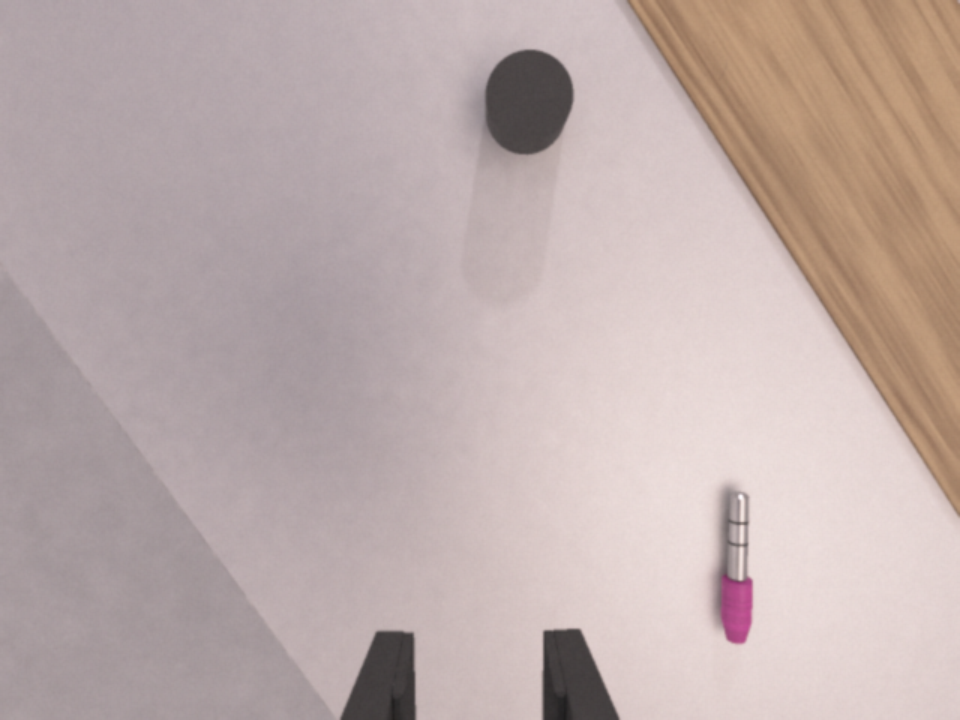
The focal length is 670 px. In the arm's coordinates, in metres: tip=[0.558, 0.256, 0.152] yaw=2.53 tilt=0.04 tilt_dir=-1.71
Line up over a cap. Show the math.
Cap: at (528, 101)
Spot straight below the gripper: (483, 505)
Offset right in the picture ≈ 0.015 m
Offset up in the picture ≈ 0.130 m
Picture right, in the arm's axes = (cos(yaw), sin(yaw)) = (cos(2.53), sin(2.53)) = (-0.819, 0.574)
Picture up, in the arm's axes = (-sin(yaw), cos(yaw)) = (-0.574, -0.819)
Move = offset right × picture right + offset up × picture up = 0.015 × (-0.819, 0.574) + 0.130 × (-0.574, -0.819) = (-0.087, -0.098) m
Target = tip + move = (0.558, 0.256) + (-0.087, -0.098) = (0.471, 0.158) m
Length of the move = √((-0.087)² + (-0.098)²) = 0.131 m
Lined up already (within 0.02 m)? 0.131 ≥ 0.02, so no
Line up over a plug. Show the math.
Plug: at (737, 573)
Spot straight below the gripper: (483, 505)
Offset right in the picture ≈ 0.086 m
Offset up in the picture ≈ -0.022 m
Picture right, in the arm's axes = (cos(yaw), sin(yaw)) = (cos(2.53), sin(2.53)) = (-0.819, 0.574)
Picture up, in the arm's axes = (-sin(yaw), cos(yaw)) = (-0.574, -0.819)
Move = offset right × picture right + offset up × picture up = 0.086 × (-0.819, 0.574) + (-0.022) × (-0.574, -0.819) = (-0.058, 0.067) m
Target = tip + move = (0.558, 0.256) + (-0.058, 0.067) = (0.500, 0.323) m
Length of the move = √((-0.058)² + 0.067²) = 0.089 m
Lined up already (within 0.02 m)? 0.089 ≥ 0.02, so no
